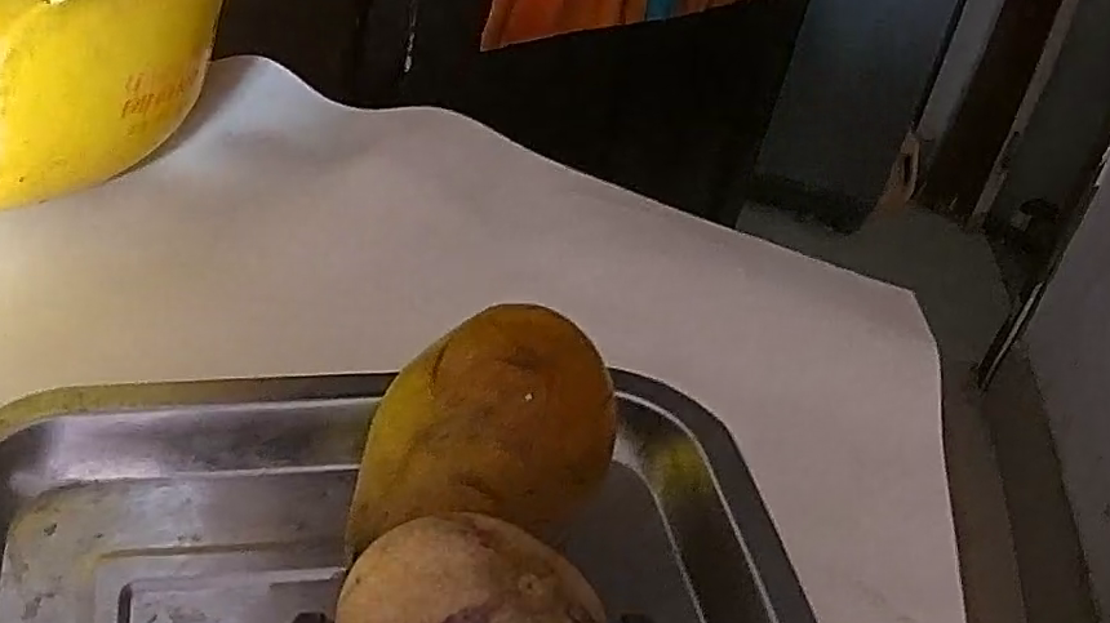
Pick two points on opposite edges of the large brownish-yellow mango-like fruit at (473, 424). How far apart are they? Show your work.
True span ≈ 5.4 cm
Endpoints: (369, 433), (614, 414)
Span in the image = √((614 − 369)² + (433 − 414)²) = 246 px
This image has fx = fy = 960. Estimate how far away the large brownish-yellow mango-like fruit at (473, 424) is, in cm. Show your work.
Distance = focal length × true span / span in the image = 960 × 5.4 / 246 = 21.1 cm
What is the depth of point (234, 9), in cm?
45.7
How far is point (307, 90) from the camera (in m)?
0.406
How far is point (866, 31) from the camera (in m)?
1.507
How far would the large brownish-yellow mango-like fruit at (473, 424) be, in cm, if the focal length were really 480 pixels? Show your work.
Distance = focal length × true span / span in the image = 480 × 5.4 / 246 = 10.5 cm
